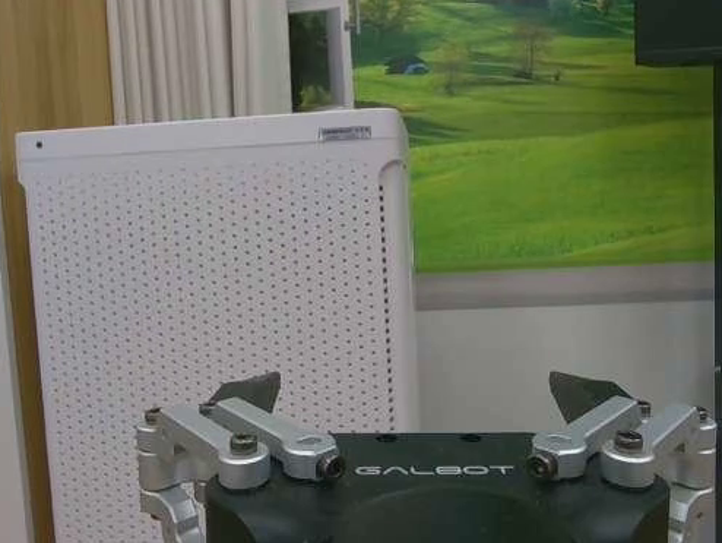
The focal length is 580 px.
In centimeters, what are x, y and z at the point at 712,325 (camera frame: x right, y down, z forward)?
(77.0, 11.9, 122.2)

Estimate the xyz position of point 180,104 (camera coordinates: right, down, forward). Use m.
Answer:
(-0.370, -0.342, 1.183)

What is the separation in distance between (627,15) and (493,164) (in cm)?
42.1

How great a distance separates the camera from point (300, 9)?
1.28 metres

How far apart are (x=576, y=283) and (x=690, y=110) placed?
0.44 meters

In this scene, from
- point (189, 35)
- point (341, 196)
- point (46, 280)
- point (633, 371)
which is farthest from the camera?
point (633, 371)

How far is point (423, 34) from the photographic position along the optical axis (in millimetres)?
1247

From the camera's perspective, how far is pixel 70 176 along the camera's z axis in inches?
33.07

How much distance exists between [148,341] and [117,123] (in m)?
0.57

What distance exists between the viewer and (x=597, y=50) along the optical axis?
119.2 cm

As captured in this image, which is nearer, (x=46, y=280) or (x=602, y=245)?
(x=46, y=280)

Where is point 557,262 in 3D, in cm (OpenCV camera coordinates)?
(43.8, -1.9, 125.9)

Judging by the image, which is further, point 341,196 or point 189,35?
point 189,35

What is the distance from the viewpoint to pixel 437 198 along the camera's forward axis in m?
1.28

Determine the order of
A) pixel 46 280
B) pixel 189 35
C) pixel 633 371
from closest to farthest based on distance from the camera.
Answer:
pixel 46 280, pixel 189 35, pixel 633 371

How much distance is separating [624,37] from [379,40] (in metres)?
0.53

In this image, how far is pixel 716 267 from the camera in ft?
3.60

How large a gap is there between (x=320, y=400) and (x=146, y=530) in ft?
1.12

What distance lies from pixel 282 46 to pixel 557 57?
1.939ft

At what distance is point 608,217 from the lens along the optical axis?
1230 mm

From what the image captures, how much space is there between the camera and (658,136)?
1.19m

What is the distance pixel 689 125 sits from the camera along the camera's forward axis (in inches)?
46.48

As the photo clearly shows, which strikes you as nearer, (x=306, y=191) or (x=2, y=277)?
(x=306, y=191)
